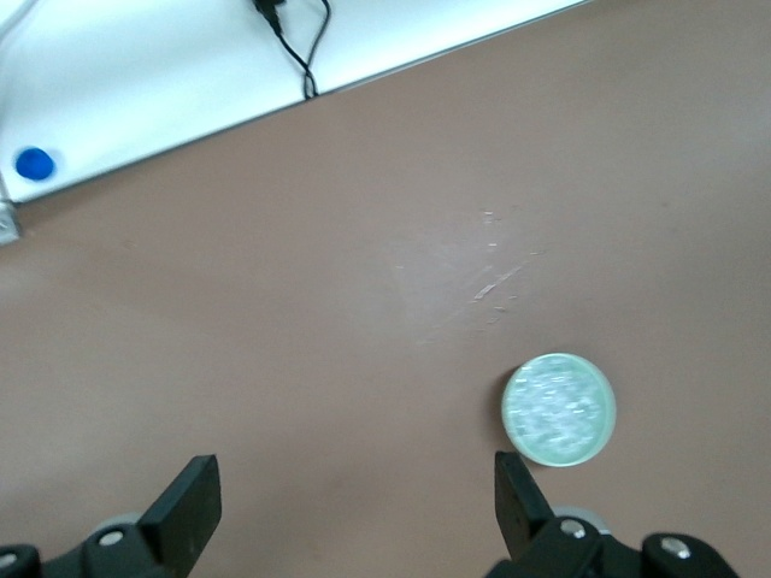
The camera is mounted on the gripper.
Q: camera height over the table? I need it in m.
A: 0.606 metres
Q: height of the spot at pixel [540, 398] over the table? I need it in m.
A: 0.037 metres
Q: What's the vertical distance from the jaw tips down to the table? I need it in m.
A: 0.437 metres
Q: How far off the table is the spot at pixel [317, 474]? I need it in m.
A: 0.000 metres
